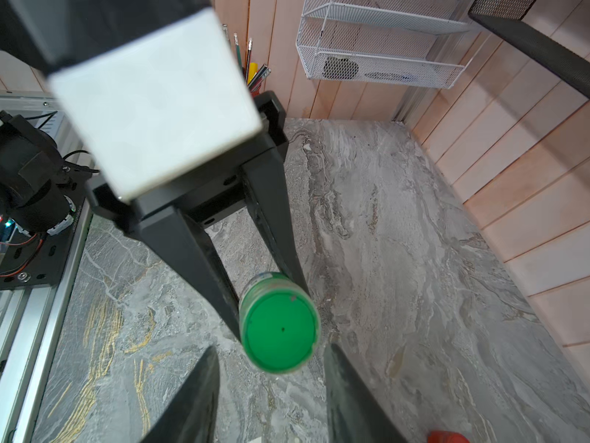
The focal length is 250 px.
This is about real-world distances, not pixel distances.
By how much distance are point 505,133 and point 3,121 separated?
0.769 m

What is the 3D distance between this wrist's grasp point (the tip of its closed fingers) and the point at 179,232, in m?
0.064

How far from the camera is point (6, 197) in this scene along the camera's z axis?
0.244m

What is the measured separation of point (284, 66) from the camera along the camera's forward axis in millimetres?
582

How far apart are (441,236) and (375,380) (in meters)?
0.296

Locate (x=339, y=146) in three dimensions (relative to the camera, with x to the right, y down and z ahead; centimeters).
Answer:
(10.2, -16.6, 59.5)

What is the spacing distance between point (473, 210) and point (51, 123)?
2.953 feet

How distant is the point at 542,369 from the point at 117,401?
22.64 inches

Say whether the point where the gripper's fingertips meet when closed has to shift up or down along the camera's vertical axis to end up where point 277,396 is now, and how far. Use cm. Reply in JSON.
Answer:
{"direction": "down", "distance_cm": 14.7}

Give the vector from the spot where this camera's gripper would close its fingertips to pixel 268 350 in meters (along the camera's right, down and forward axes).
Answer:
(-0.003, -0.003, 0.001)

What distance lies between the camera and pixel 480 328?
41.2 cm

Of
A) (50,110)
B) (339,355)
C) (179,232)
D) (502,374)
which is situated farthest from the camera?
(50,110)

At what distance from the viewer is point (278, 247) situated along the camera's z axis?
0.122 meters

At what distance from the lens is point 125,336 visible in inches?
11.53

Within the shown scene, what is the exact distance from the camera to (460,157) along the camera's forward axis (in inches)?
23.83

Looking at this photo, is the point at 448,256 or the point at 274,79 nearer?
the point at 448,256

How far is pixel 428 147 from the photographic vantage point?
2.234 feet

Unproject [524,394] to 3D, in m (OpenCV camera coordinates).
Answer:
(0.314, 0.221, 0.372)

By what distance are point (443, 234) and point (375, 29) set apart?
433 mm

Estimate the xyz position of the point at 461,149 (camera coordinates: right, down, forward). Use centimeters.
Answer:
(37.8, -15.4, 59.9)

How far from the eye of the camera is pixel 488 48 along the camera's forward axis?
0.536 metres

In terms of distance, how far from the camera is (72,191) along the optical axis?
360 millimetres

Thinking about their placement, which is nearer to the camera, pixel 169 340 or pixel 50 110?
pixel 169 340

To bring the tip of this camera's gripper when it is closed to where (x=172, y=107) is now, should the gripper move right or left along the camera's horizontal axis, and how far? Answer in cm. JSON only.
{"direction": "left", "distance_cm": 1.6}

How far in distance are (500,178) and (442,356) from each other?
36.3 centimetres

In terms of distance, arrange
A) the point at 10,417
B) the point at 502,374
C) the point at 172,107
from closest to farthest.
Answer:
the point at 172,107 → the point at 10,417 → the point at 502,374

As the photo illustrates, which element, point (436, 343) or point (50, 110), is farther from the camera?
point (50, 110)
